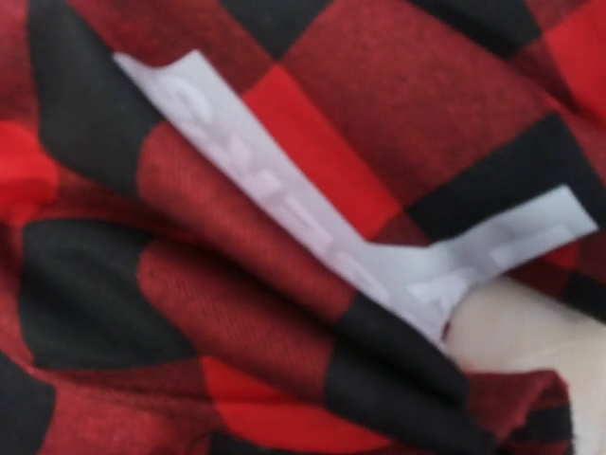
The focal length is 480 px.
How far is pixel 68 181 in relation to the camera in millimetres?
114

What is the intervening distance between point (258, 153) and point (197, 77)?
0.071 feet

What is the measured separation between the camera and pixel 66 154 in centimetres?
11.1

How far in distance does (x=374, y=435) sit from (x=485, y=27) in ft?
0.27

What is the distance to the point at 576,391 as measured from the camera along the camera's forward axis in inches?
3.58

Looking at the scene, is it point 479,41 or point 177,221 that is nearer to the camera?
point 479,41

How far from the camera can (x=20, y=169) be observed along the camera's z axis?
0.12m

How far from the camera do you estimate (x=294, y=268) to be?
97 mm

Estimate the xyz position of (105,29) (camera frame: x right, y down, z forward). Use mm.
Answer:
(-44, -45, 101)

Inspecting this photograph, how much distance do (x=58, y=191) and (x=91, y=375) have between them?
4.7 centimetres

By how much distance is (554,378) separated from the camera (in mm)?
91

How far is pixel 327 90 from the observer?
9.3 cm

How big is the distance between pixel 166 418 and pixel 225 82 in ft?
0.25

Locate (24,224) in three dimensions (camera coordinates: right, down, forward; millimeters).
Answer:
(-71, -1, 115)

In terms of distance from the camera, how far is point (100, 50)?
0.10m
